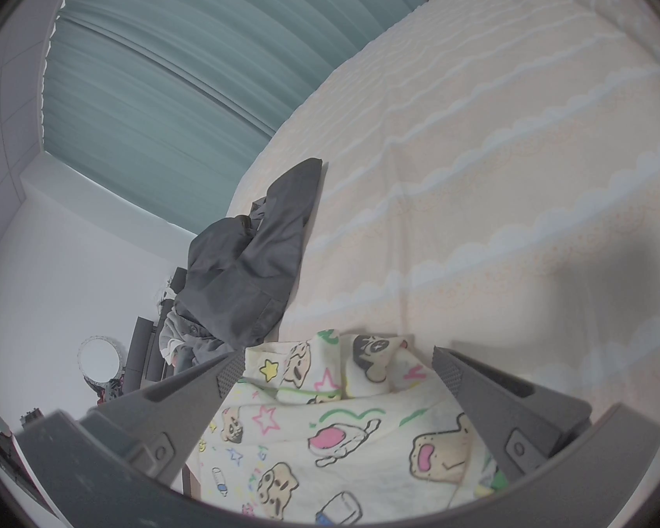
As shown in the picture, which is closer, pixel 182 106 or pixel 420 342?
pixel 420 342

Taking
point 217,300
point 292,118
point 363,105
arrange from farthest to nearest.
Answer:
1. point 292,118
2. point 363,105
3. point 217,300

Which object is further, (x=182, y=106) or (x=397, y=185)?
(x=182, y=106)

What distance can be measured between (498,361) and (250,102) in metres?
1.63

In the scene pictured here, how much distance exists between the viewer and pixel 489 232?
100 millimetres

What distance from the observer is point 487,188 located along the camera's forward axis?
10.7 cm

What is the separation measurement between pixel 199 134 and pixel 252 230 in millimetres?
1516

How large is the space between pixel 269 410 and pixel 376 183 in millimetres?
219

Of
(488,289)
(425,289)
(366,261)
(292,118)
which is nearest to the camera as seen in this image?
(488,289)

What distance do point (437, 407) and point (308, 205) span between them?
25.0 cm

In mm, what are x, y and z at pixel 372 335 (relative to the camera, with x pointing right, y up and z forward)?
(30, -51, 138)

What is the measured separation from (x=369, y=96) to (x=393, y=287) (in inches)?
14.52

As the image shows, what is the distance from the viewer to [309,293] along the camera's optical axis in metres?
0.21

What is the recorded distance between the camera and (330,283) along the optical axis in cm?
19.3

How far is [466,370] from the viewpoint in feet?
0.21

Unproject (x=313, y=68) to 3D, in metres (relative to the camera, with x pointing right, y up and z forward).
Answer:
(-0.107, 1.199, 0.914)

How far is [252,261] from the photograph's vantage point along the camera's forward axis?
265 mm

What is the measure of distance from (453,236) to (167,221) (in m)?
2.70

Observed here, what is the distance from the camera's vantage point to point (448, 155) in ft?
0.46

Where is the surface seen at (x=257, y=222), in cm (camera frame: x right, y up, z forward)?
(-16.5, 9.4, 44.0)

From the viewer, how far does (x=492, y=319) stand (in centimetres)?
8.6

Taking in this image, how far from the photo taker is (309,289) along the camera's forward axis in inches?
8.40

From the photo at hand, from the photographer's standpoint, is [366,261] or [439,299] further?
[366,261]
